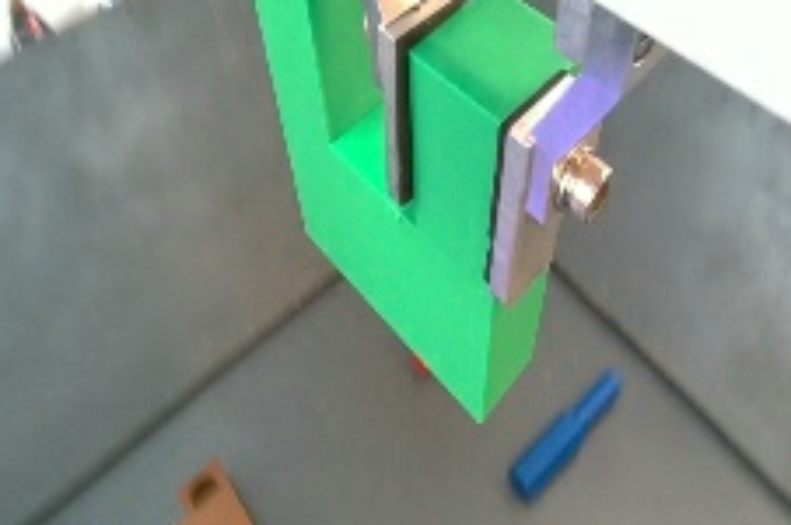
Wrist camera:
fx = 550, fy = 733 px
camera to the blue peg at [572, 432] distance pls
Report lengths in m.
Approx. 0.38 metres
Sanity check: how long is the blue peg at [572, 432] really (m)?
Approx. 0.10 metres
